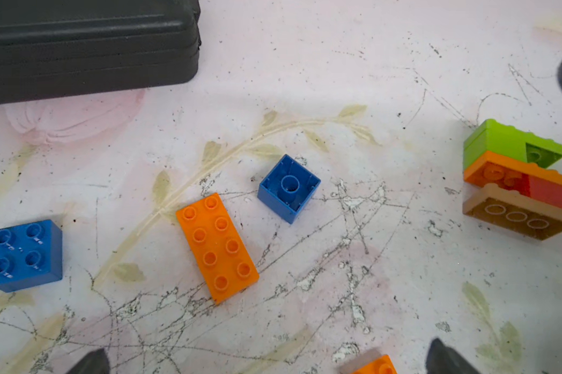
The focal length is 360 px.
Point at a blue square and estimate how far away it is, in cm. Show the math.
Location: (25, 254)
Edges: (19, 225), (31, 287)
Span in the image = √((31 − 19)² + (287 − 225)²) = 63 px
Actual span ≈ 3.5 cm
Depth = focal length × actual span / span in the image = 360 × 3.5 / 63 = 20.0 cm
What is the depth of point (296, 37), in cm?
35.2
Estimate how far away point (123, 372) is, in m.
0.205
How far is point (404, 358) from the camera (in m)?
0.227
